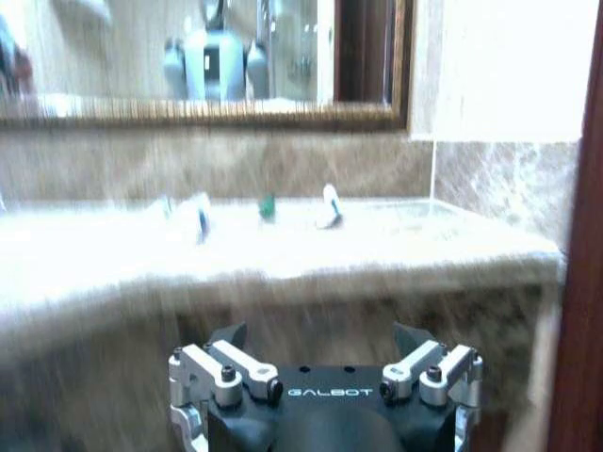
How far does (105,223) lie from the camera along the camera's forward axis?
0.581 m

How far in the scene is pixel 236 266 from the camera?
1.264ft

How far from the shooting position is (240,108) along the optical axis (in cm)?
69.8

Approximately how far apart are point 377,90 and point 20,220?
2.586 ft

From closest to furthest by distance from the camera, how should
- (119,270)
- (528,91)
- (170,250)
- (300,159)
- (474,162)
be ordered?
(119,270) → (170,250) → (528,91) → (474,162) → (300,159)

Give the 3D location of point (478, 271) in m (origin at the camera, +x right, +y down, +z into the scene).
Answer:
(0.243, 0.041, 0.427)

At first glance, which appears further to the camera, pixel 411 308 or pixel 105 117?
pixel 105 117

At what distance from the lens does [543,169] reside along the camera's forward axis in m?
0.481

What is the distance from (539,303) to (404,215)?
10.37 inches

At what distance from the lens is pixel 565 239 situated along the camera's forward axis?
0.442m

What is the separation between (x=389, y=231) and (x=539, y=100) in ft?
0.935

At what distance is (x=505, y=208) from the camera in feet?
1.827

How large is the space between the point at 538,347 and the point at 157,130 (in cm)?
81.0

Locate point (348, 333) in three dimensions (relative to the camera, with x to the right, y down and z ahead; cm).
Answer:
(5.5, 9.5, 38.6)

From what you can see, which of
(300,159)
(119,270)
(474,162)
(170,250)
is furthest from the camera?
(300,159)

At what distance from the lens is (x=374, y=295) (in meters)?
0.393

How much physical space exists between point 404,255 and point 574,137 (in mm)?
275

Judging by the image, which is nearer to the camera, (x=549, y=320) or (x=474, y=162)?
(x=549, y=320)

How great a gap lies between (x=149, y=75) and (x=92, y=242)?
29.0 cm

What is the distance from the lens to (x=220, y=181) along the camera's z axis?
74.1 centimetres

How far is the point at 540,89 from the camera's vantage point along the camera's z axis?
0.494 meters

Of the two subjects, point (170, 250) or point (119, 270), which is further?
point (170, 250)

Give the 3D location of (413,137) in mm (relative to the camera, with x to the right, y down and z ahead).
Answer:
(280, -186, 791)
